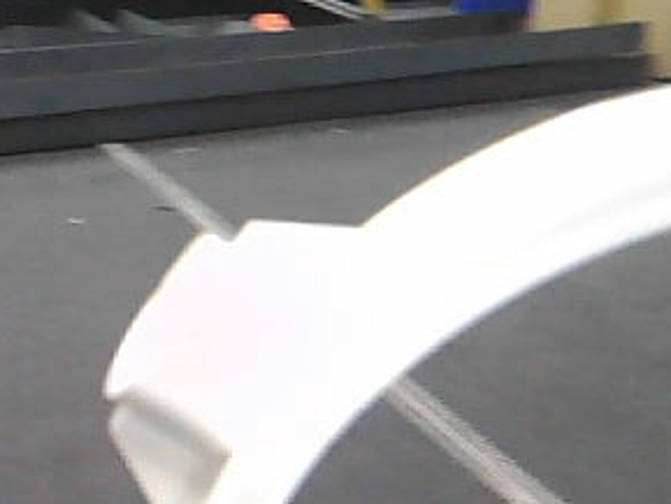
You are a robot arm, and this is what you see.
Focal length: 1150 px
* **pixel [537, 142] depth:** 0.15 meters
* **pixel [423, 173] z-depth:** 1.22 meters
* **deeper object, pixel [182, 3] vs pixel [221, 298]:** Pixel [182, 3]
* **depth of pixel [161, 77]:** 1.31 meters
* **line length pixel [537, 142] to pixel [182, 3]:** 2.03 meters
* **more distant of pixel [35, 156] / pixel [407, 321]:** Pixel [35, 156]
* **real distance pixel [423, 173] to pixel [161, 77]:** 0.32 meters
